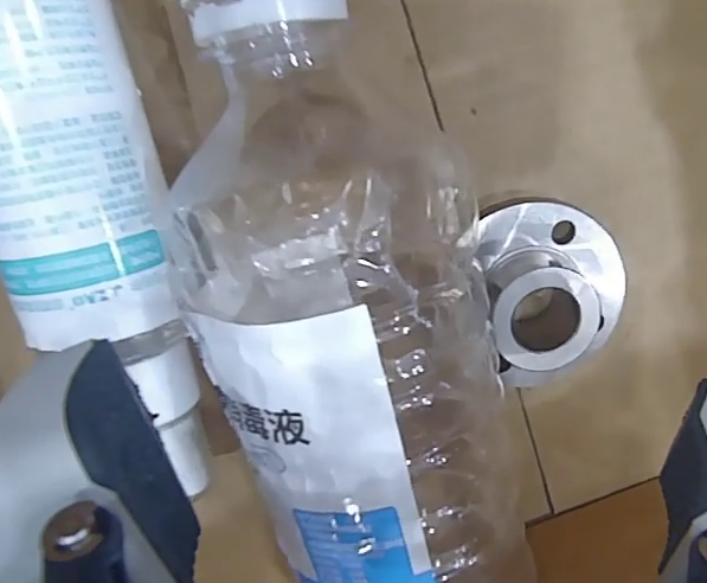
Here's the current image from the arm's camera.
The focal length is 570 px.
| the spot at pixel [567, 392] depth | 17.1 centimetres |
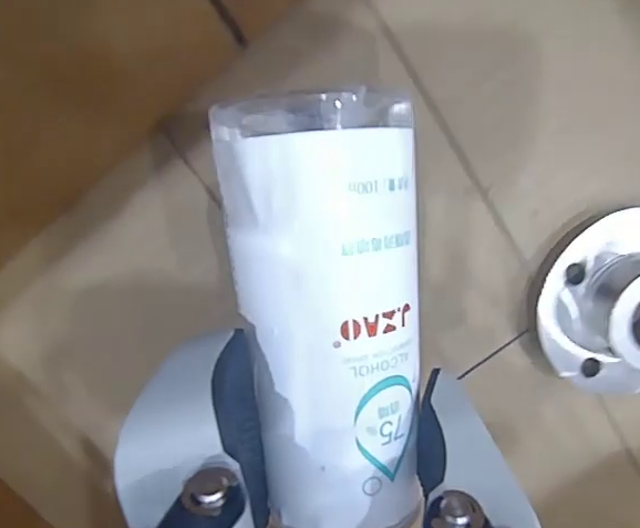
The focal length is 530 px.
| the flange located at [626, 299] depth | 13.9 centimetres |
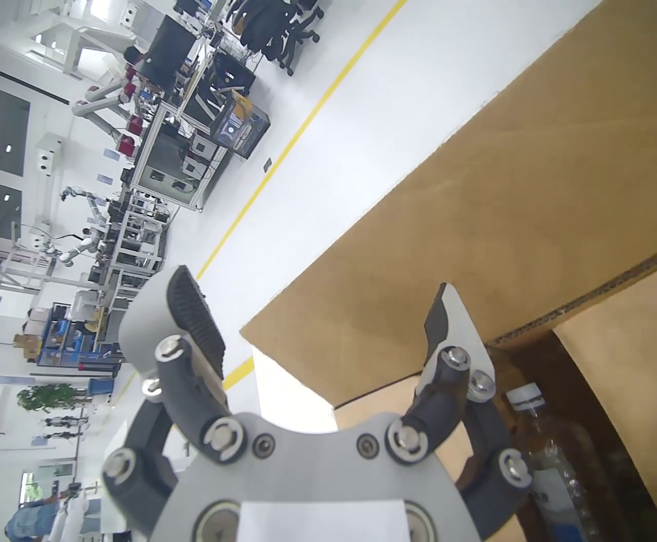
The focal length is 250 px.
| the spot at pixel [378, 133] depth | 133.6 centimetres |
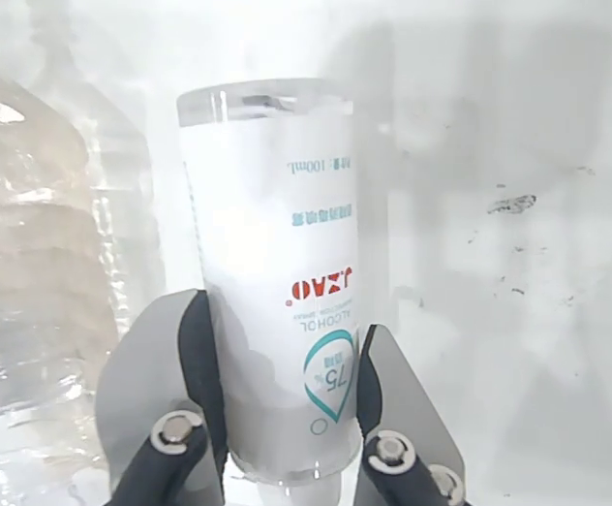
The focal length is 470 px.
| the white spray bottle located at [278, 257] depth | 10.2 centimetres |
